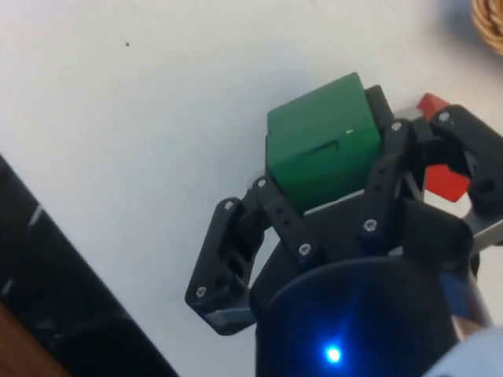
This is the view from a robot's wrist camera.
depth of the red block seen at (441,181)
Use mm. The red block seen at (441,181) appears at a camera distance of 335 mm.
